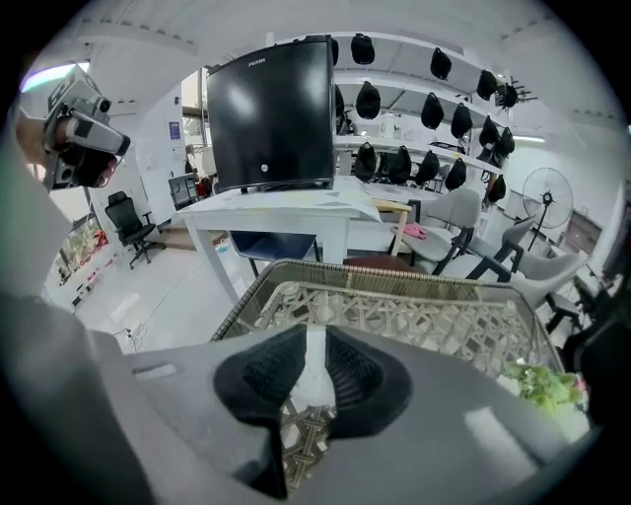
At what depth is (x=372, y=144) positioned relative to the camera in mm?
853

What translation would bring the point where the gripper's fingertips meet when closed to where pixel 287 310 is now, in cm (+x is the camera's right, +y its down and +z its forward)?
(-4.8, 5.7, 15.8)

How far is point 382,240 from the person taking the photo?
4.647 feet

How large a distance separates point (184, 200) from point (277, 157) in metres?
4.012

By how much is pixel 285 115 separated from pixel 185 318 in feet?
4.628

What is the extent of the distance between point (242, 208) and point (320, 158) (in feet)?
0.853

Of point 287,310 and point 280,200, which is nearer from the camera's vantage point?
point 287,310

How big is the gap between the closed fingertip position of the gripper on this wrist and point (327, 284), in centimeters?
20.8

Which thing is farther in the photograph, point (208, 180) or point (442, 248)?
point (208, 180)

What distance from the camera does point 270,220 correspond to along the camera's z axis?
34.8 cm

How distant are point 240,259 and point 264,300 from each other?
4.793 feet

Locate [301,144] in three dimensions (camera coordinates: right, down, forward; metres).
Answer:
(-0.044, -0.304, 0.368)

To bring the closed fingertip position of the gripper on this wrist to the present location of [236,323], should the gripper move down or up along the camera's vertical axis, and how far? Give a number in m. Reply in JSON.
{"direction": "down", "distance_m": 0.062}

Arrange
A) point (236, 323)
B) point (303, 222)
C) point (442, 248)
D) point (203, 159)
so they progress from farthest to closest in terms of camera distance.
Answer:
1. point (203, 159)
2. point (442, 248)
3. point (303, 222)
4. point (236, 323)

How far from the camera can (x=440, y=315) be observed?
0.678ft

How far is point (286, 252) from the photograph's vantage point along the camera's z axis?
78.6cm

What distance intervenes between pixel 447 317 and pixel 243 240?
0.899 meters

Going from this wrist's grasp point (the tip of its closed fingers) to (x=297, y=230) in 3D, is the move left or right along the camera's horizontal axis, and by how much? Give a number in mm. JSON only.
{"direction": "left", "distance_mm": 41}

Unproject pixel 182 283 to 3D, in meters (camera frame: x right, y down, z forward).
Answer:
(-1.348, 0.324, 1.177)

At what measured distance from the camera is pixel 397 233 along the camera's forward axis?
0.693 m

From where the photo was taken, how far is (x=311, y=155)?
383 millimetres

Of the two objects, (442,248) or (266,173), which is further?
(442,248)

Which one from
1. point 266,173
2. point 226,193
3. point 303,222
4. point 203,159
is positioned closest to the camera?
point 303,222

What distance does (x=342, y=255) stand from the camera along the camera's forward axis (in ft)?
1.187

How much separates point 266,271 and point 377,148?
44.79 inches

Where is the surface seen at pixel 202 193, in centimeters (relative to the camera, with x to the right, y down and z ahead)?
(-304.5, -153.8, 323.8)

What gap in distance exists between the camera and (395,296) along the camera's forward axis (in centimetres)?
26.8
